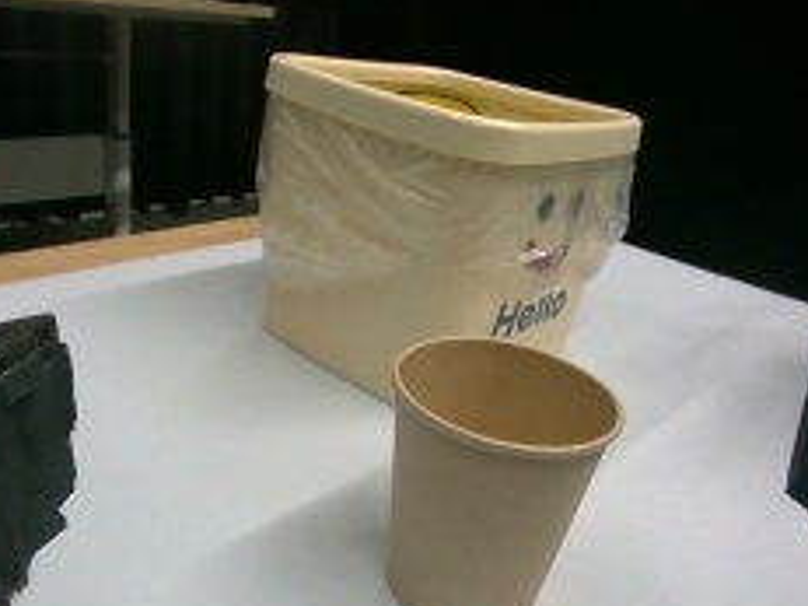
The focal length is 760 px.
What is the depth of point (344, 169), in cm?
36.0
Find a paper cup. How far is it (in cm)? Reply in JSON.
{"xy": [501, 499], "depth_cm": 22.0}
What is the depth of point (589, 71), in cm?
112.1
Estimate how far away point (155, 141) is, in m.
2.521
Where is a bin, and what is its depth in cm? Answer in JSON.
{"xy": [442, 225], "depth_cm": 33.6}
